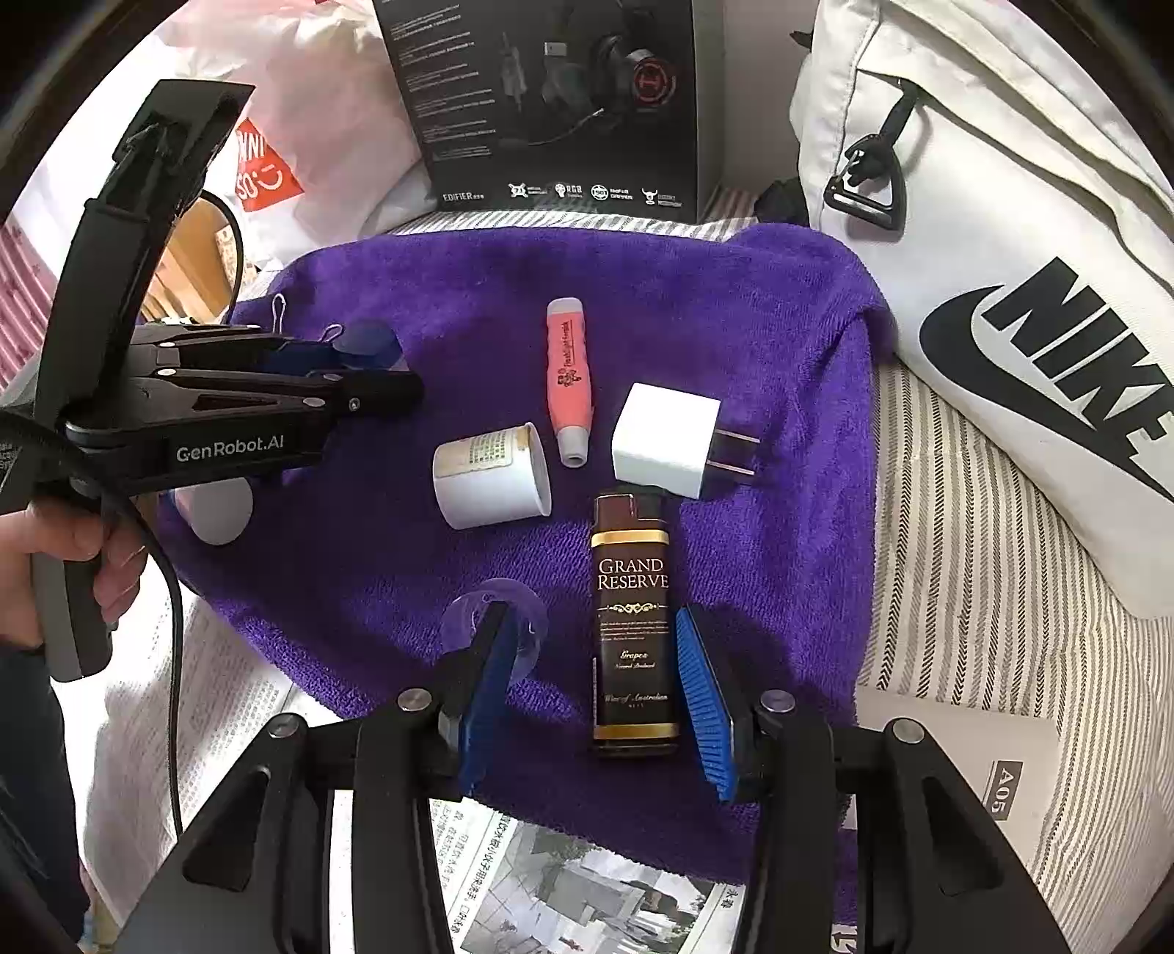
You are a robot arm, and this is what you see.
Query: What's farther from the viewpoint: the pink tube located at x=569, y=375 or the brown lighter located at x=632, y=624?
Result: Farther: the pink tube
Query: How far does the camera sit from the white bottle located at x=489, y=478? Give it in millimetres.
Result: Maybe 128 mm.
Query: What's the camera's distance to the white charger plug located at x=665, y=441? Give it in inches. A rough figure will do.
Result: 5 in from the camera.
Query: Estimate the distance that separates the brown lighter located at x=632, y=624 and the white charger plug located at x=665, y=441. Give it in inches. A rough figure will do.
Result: They're about 2 in apart.
